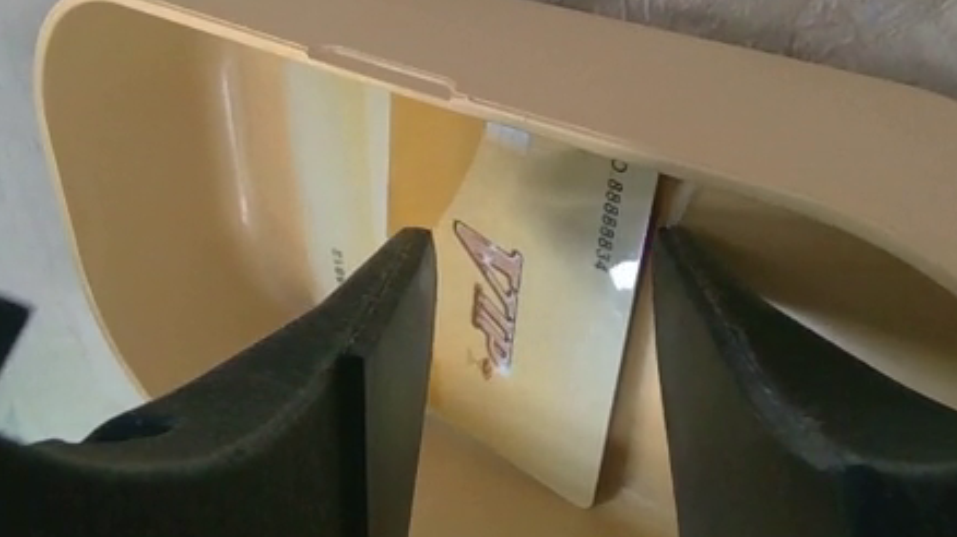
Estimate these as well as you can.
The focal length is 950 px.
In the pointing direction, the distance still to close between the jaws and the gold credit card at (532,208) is 0.01 metres.
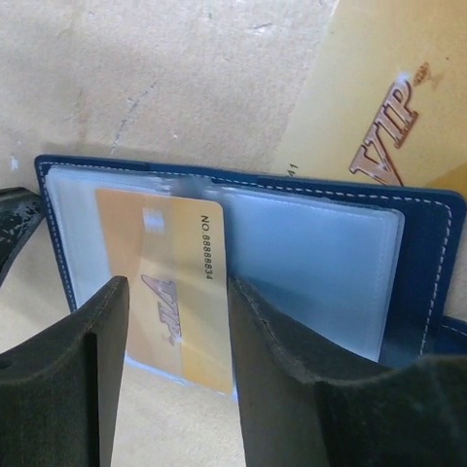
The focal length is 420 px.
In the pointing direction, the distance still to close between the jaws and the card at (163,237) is 0.02 metres.
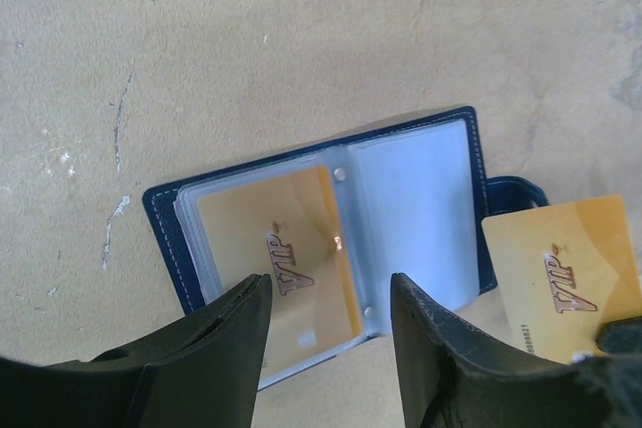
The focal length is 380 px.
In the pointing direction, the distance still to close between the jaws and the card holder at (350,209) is 0.04 metres.
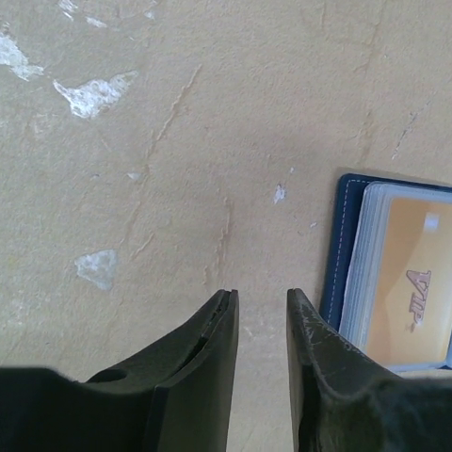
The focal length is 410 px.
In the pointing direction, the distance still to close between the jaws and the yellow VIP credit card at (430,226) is 0.06 metres.
